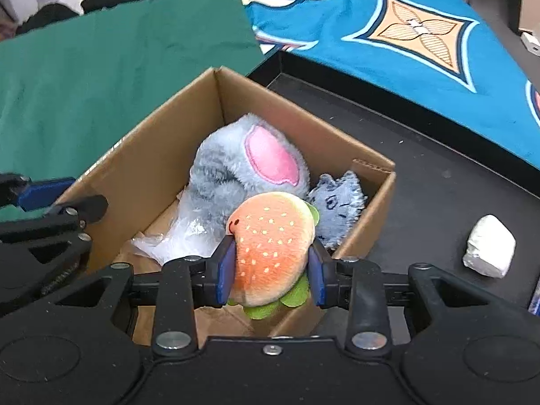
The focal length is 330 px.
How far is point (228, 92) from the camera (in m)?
0.249
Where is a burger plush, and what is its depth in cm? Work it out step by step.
Location: (271, 227)
Edge pixels: (270, 192), (274, 311)
Span in pixels = √((274 − 270)² + (311 − 192)²) = 119 px
True span ≈ 4.9 cm
Distance from the camera = focal length × true span / span in pixels = 330 × 4.9 / 119 = 13.6 cm
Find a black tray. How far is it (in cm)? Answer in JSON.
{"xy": [455, 178], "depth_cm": 29.0}
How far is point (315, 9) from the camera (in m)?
0.457
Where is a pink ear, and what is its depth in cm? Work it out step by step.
Location: (269, 158)
Edge pixels: (246, 136), (296, 185)
Span in pixels = √((296 − 246)² + (185 − 136)²) = 70 px
True span ≈ 4.6 cm
Distance from the camera = focal length × true span / span in pixels = 330 × 4.6 / 70 = 21.7 cm
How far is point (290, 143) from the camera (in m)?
0.233
